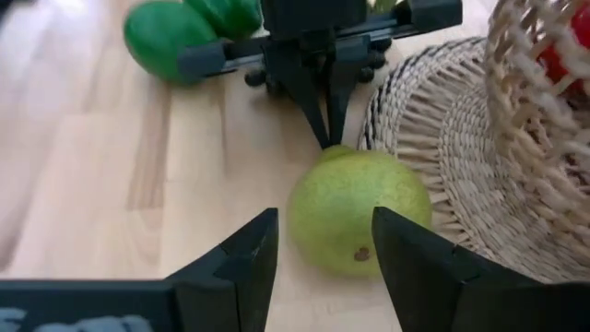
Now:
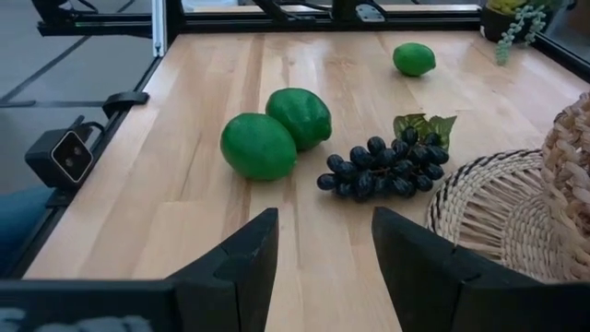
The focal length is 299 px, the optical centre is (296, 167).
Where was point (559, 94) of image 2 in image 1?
out of view
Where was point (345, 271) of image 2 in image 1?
[276, 172]
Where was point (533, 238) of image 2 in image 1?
[471, 126]
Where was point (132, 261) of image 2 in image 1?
[33, 181]
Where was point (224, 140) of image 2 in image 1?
[128, 36]
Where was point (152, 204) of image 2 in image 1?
[53, 117]
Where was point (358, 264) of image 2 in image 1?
[291, 164]
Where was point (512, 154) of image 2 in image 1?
[462, 42]
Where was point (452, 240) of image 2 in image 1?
[390, 133]
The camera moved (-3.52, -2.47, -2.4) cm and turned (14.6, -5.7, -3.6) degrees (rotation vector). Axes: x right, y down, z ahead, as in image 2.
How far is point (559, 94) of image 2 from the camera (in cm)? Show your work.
Match in image 1: out of view, so can't triangulate
Depth: about 45.2 cm
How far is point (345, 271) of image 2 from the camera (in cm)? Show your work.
Match in image 1: (276, 172)
Lens distortion: small
With the camera's turn undone = (276, 172) rotated by (-14.6, 5.7, 3.6) degrees = (303, 250)
Parallax in x = 303 - 345 = -42 px
Pixels from centre = 303 - 296 = 7 px
Depth = (focal length * move right - pixels from centre * move ahead) / parallax = (299 * (-3.52) - 7 * (-2.4)) / (-42) = (-1052.48 - (-16.8)) / (-42) = -1035.68 / (-42) = 24.7 cm
